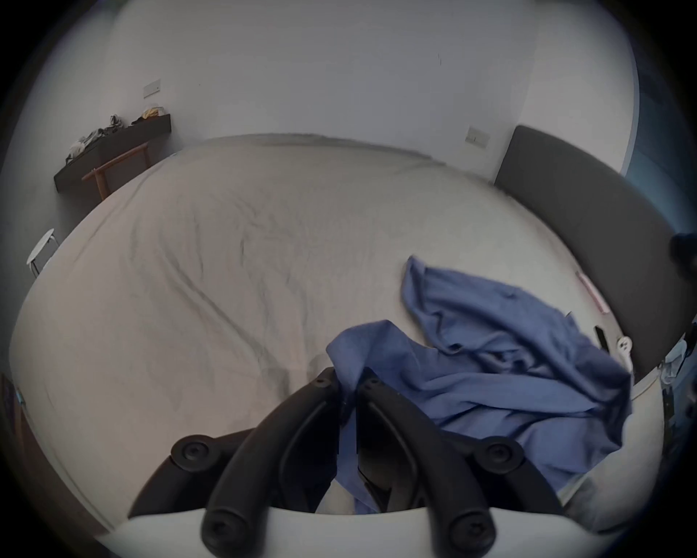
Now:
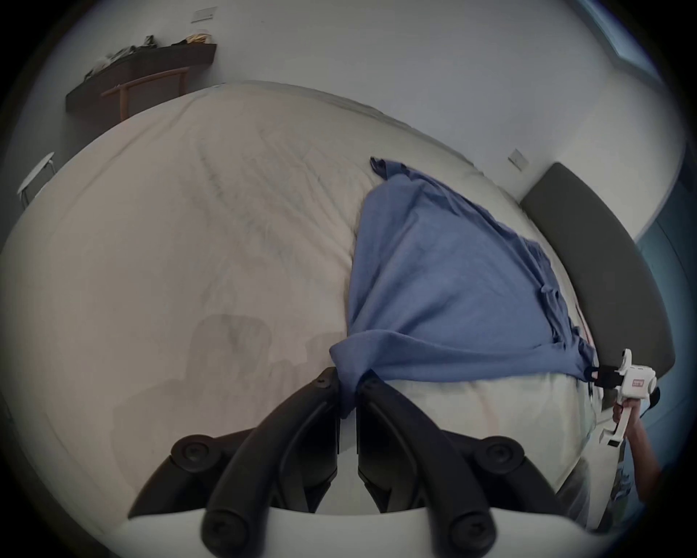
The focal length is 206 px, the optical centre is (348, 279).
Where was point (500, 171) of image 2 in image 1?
[462, 155]
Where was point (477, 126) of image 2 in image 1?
[422, 118]
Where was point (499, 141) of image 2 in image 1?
[450, 125]
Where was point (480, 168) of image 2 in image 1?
[441, 159]
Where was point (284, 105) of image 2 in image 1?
[221, 158]
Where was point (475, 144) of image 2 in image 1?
[427, 137]
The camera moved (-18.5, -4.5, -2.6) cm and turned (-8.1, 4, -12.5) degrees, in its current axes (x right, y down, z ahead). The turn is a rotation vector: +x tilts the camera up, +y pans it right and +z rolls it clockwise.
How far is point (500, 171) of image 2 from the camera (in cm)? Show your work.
In image 1: (462, 155)
Lens distortion: too large to triangulate
Depth by eye ≈ 103.7 cm
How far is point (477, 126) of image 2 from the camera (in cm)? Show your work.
In image 1: (422, 118)
Lens distortion: too large to triangulate
Depth by eye ≈ 84.3 cm
